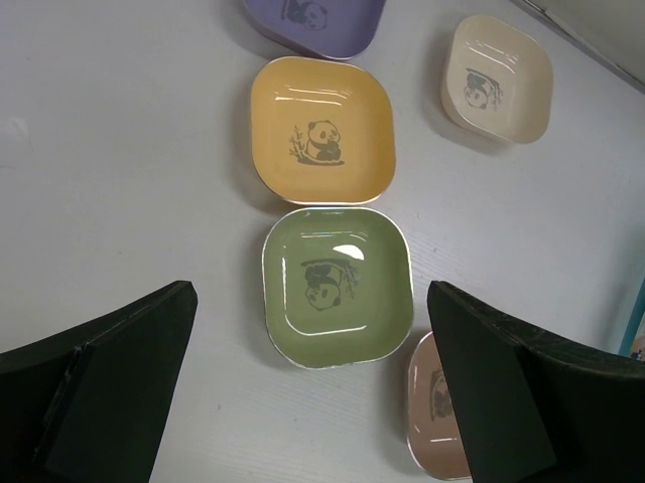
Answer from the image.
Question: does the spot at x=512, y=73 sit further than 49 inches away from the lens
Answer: no

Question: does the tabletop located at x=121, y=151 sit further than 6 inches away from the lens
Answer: yes

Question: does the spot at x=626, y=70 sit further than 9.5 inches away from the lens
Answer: yes

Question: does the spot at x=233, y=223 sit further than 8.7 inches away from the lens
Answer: yes

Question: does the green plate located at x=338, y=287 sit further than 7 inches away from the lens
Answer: yes

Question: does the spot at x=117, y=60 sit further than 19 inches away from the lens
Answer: no

